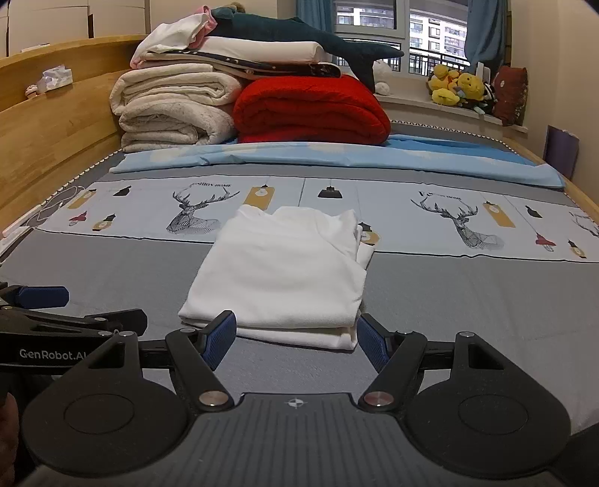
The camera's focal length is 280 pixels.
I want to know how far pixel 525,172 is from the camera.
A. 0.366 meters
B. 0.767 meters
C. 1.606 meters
B. 0.767 meters
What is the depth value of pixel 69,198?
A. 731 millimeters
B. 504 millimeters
A. 731 millimeters
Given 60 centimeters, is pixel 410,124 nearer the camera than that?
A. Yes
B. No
B. No
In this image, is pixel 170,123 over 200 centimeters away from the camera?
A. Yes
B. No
B. No
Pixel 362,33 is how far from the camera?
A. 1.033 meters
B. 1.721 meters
B. 1.721 meters
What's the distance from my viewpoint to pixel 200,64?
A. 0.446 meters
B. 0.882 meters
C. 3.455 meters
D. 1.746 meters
B. 0.882 meters
